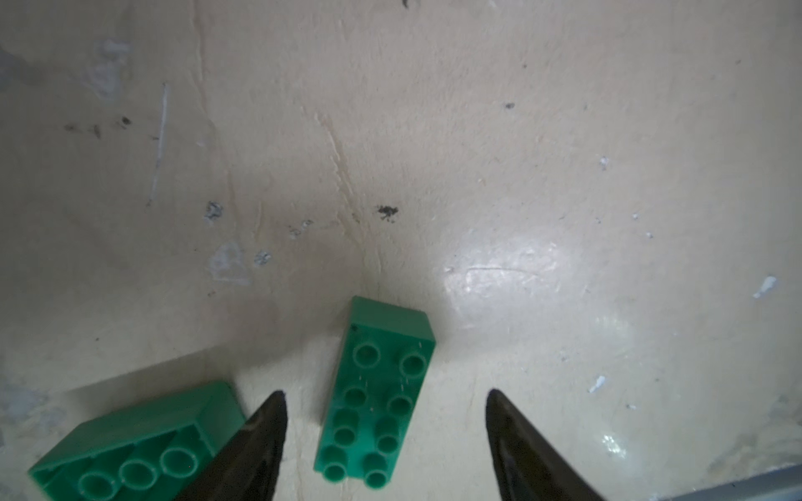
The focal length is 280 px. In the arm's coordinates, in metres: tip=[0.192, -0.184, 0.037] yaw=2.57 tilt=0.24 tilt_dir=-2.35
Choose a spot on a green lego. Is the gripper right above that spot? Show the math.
Green lego: pixel (388, 343)
Spot straight below the gripper: (382, 387)
Offset right in the image ≈ 0.002 m
Offset up in the image ≈ 0.017 m
Image right, in the arm's axes = (cos(yaw), sin(yaw)) = (cos(2.57), sin(2.57)) = (-0.841, 0.541)
Image up, in the arm's axes = (-sin(yaw), cos(yaw)) = (-0.541, -0.841)
Move = offset right · image right + offset up · image up = 0.002 · (-0.841, 0.541) + 0.017 · (-0.541, -0.841) = (-0.011, -0.013) m
Target = tip + move = (0.192, -0.184) + (-0.011, -0.013) = (0.181, -0.197) m
Distance to move = √((-0.011)² + (-0.013)²) = 0.017 m
Lined up (within 0.02 m)? 0.017 < 0.02, so yes
